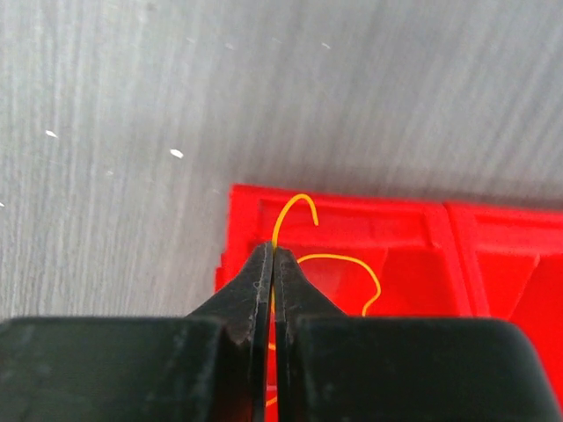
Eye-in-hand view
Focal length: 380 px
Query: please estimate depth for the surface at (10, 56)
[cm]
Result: approx. 17.3 centimetres
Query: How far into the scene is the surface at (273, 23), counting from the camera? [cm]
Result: approx. 18.7 centimetres
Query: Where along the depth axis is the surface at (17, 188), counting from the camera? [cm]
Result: approx. 19.8 centimetres
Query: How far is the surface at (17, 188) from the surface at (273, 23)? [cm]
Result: approx. 15.8 centimetres
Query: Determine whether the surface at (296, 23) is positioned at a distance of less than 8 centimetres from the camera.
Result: no
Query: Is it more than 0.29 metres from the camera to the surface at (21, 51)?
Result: no
